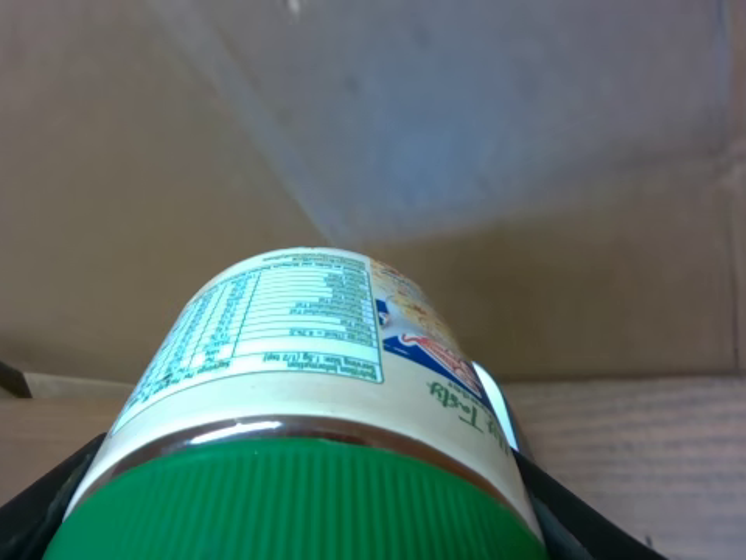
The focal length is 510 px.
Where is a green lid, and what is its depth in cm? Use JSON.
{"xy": [257, 498], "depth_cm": 5.5}
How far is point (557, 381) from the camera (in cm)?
26.0
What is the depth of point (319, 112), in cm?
17.6
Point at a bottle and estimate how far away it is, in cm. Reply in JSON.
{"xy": [305, 444], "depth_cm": 5.9}
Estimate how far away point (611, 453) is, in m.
0.225
